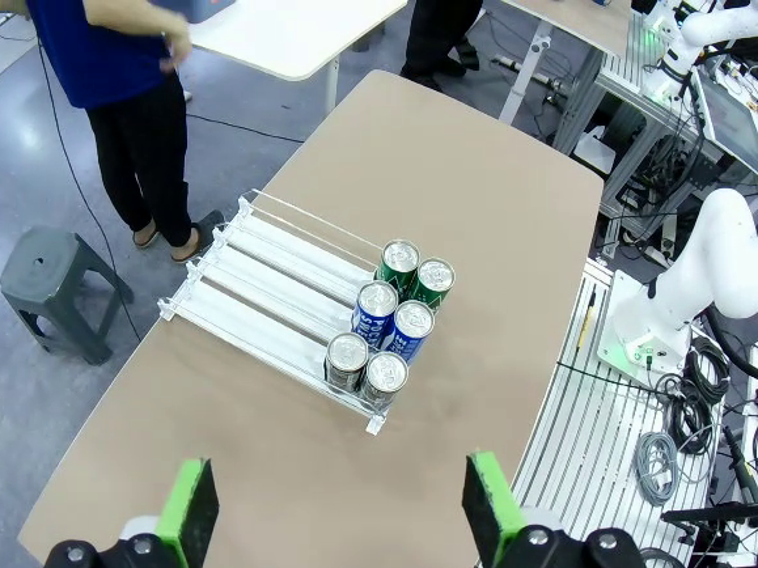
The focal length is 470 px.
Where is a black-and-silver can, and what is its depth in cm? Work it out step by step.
Pixel: (386, 373)
Edges: (367, 368), (398, 389)
Span in the image = √((398 - 367)² + (389 - 368)²) = 37 px
True span ≈ 4.7 cm
Depth = focal length × true span / span in the image = 470 × 4.7 / 37 = 59.7 cm
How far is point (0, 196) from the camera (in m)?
1.84
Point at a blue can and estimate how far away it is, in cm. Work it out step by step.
Pixel: (375, 306)
Edges: (355, 305), (390, 319)
Span in the image = √((390 - 355)² + (319 - 305)²) = 38 px
True span ≈ 4.8 cm
Depth = focal length × true span / span in the image = 470 × 4.8 / 38 = 59.4 cm
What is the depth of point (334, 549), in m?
0.59
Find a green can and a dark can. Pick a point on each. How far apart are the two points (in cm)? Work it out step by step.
Green can: at (436, 275), depth ≈ 61.6 cm
Dark can: at (413, 319), depth ≈ 58.4 cm
Gap across the image ≈ 7.0 cm
Depth gap = 61.6 - 58.4 = 3.2 cm
Straight-line distance = √(gap across the image² + depth gap²) = √(7.0² + 3.2²) = 7.7 cm
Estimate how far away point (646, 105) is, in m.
1.37
